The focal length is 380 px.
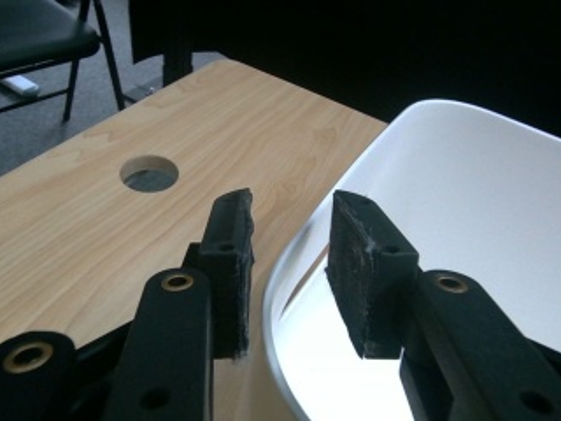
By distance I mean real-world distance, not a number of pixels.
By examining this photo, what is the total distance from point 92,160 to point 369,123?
1.016ft

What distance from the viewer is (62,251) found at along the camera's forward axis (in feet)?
0.837

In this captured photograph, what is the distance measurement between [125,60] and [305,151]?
4.833ft

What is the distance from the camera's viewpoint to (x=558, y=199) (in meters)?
0.214

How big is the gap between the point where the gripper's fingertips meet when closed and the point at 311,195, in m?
0.238

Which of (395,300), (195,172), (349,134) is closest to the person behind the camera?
(395,300)

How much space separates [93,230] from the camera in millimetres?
273

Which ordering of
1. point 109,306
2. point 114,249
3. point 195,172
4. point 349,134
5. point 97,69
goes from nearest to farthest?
point 109,306 → point 114,249 → point 195,172 → point 349,134 → point 97,69

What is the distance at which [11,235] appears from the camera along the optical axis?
25.5cm

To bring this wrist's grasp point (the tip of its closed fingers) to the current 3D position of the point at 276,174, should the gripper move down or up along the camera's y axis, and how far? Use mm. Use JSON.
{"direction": "up", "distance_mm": 42}

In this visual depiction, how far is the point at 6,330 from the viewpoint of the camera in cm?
21.0

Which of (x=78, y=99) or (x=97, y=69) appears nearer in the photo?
(x=78, y=99)

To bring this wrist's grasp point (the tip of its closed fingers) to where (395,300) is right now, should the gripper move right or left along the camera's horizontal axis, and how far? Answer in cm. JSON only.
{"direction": "right", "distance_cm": 2.1}

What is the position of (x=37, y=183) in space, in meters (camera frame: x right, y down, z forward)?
(-0.196, -0.022, 0.294)

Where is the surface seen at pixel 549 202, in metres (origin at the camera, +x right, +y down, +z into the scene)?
(0.147, -0.004, 0.217)

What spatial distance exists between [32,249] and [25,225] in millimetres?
25

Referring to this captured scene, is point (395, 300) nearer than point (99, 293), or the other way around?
point (395, 300)

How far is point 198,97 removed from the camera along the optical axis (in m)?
0.433

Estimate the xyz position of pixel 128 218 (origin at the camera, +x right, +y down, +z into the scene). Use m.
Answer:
(-0.118, 0.006, 0.288)

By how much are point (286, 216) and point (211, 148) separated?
0.357ft

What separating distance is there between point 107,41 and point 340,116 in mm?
782

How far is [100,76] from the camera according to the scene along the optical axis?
1.518m

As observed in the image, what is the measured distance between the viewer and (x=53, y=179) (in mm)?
300

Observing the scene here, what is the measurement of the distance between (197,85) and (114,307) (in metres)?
0.304

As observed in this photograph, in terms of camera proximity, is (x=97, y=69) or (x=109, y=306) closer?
(x=109, y=306)

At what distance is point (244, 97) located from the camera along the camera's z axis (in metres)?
0.452

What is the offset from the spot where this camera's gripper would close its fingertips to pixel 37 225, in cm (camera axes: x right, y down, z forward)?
(-18.0, 0.3, 15.2)
